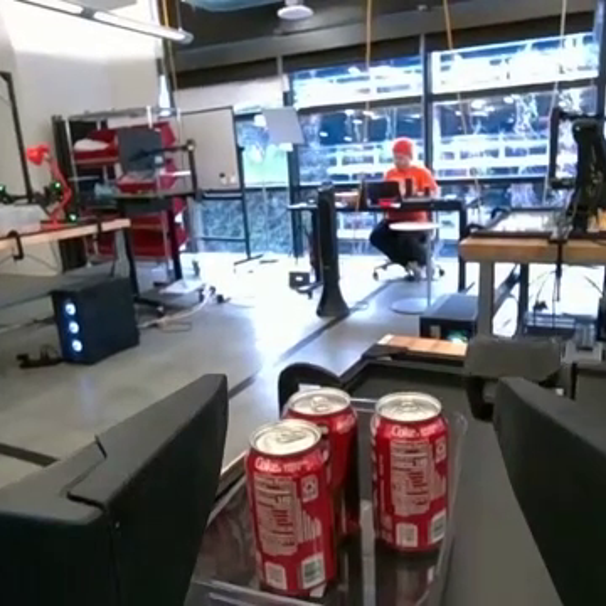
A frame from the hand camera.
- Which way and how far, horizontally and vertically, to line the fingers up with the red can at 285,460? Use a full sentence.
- To face the red can at 285,460 head-on, the hand should translate 3 centimeters left and 18 centimeters down.
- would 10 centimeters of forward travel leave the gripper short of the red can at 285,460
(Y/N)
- Y
